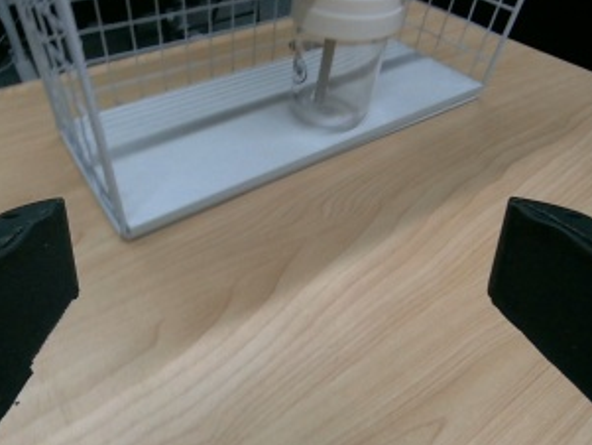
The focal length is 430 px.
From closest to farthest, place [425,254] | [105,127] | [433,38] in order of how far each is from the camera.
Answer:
[425,254], [105,127], [433,38]

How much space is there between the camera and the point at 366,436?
0.222 metres

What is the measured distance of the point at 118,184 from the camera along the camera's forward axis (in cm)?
30.9

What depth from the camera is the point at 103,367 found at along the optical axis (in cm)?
22.7

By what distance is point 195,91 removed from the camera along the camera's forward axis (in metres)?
0.409

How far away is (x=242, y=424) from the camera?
0.715ft

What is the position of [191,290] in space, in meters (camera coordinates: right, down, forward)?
(-0.067, 0.044, 0.269)

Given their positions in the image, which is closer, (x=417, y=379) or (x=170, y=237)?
(x=417, y=379)

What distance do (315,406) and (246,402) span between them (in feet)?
0.120

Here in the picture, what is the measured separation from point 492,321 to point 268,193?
178mm

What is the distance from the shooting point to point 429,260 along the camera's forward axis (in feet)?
1.018

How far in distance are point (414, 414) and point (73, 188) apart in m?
0.286

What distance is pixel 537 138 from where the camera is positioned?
0.438 meters

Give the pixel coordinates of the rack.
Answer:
(79, 105)

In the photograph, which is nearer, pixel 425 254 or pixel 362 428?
pixel 362 428

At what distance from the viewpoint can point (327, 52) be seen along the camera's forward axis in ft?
1.057

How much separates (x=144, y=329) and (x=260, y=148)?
0.178 m

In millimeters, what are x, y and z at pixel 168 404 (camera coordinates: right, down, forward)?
(-68, 96, 219)
